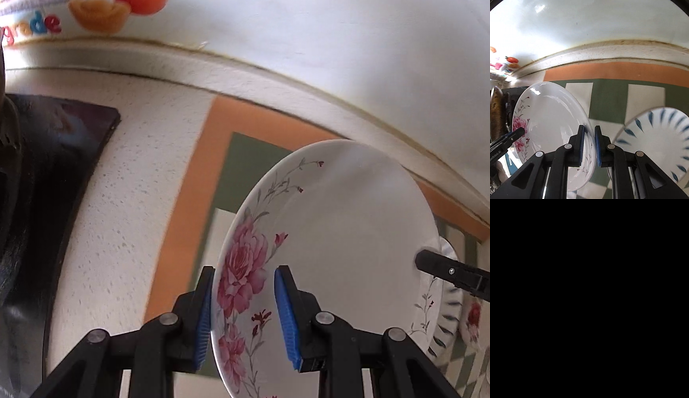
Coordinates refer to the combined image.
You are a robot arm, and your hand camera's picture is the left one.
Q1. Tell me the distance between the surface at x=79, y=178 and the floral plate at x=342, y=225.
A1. 10.0 inches

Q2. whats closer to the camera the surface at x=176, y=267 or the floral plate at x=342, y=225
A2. the floral plate at x=342, y=225

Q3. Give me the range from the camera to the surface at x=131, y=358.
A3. 2.3 inches

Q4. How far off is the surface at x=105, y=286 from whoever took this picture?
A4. 7.5 inches

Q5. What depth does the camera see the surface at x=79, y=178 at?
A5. 8.4 inches

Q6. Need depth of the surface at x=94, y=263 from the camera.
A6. 7.7 inches

